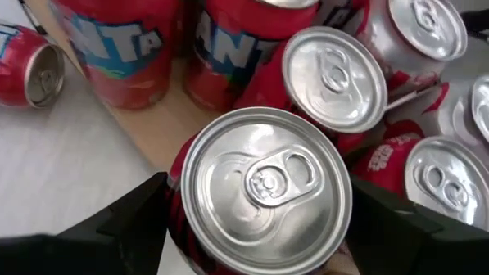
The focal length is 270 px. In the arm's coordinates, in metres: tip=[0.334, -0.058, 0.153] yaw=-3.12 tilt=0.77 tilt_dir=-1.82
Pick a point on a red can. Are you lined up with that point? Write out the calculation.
Red can: pixel (264, 181)
Where the gripper would land if lowered vertically: (250, 190)
Offset right in the image ≈ -0.005 m, ignoring height (the point only appears right of the landing spot because of the viewpoint)
Offset up in the image ≈ -0.003 m
Image right, in the arm's axes = (cos(yaw), sin(yaw)) = (cos(-3.12), sin(-3.12)) = (-1.000, -0.022)
Image up, in the arm's axes = (-sin(yaw), cos(yaw)) = (0.022, -1.000)
Move = offset right × image right + offset up × image up = -0.005 × (-1.000, -0.022) + (-0.003) × (0.022, -1.000) = (0.005, 0.003) m
New position = tip + move = (0.334, -0.058) + (0.005, 0.003) = (0.339, -0.055) m
Length of the move = √(0.005² + 0.003²) = 0.006 m
Lined up (within 0.02 m)? 0.006 < 0.02, so yes
